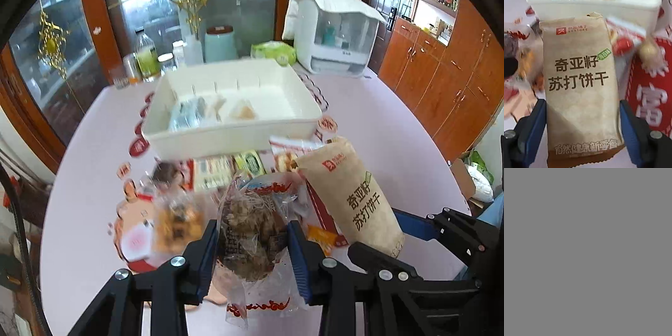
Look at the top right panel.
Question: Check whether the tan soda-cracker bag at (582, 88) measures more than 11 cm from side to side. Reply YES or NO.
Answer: NO

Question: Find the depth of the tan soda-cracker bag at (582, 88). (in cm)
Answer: about 11.8 cm

